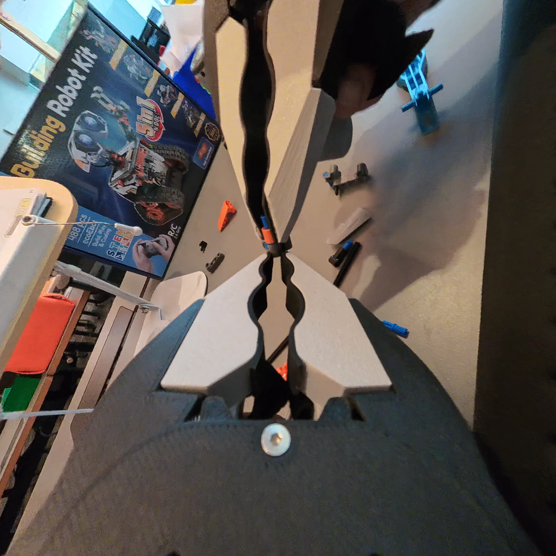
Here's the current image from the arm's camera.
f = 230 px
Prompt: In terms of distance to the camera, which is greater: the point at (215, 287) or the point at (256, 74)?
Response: point at (215, 287)

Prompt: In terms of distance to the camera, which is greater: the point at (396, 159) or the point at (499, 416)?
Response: point at (396, 159)

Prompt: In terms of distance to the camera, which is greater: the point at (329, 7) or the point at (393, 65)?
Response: point at (393, 65)

